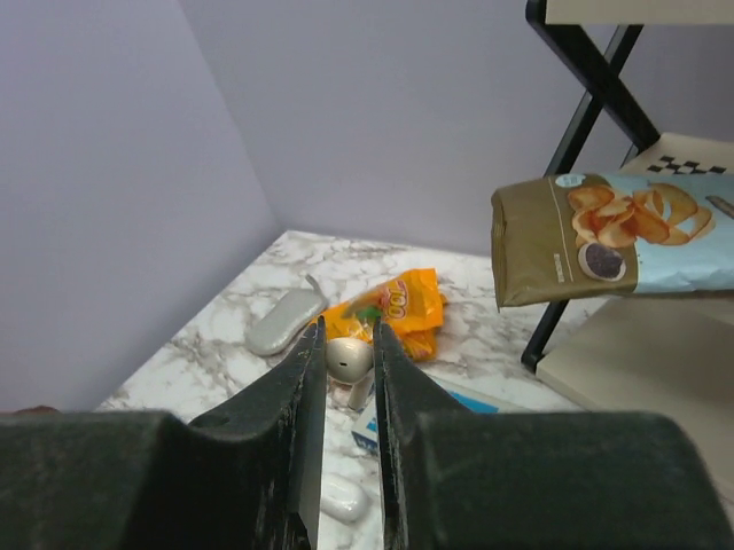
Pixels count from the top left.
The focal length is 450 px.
How much farther away does the spot at pixel 26,49 sit than the spot at pixel 673,218? Use inches. Answer in JSON. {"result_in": 10}
Tell me whether the spot at pixel 546,400 is closer to the camera than the spot at pixel 365,259. Answer in JSON. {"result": true}
Where along the depth axis is the spot at pixel 686,416, counting from the camera? Use inches. Answer in JSON. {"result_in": 18}
